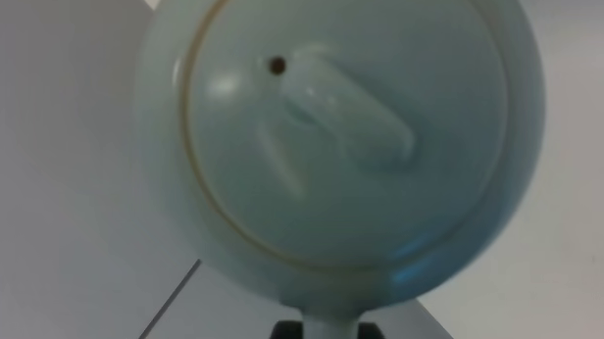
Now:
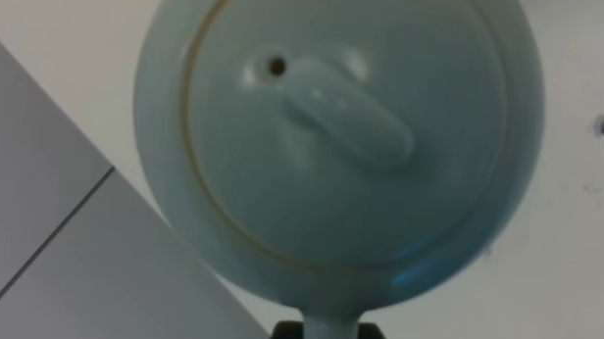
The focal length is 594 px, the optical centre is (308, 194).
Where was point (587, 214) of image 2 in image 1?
out of view
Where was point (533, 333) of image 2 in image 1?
out of view
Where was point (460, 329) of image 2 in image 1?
out of view
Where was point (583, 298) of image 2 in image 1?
out of view
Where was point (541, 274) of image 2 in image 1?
out of view
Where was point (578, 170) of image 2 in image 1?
out of view
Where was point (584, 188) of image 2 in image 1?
out of view
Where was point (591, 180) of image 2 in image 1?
out of view
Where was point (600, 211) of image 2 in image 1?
out of view
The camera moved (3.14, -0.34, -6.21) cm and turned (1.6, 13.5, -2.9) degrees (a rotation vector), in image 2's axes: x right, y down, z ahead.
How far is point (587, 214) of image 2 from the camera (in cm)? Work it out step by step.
In image 1: out of view, so can't triangulate
Depth by eye ≈ 24.8 cm
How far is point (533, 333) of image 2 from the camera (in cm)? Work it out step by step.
In image 1: out of view, so can't triangulate
Depth by eye ≈ 30.9 cm
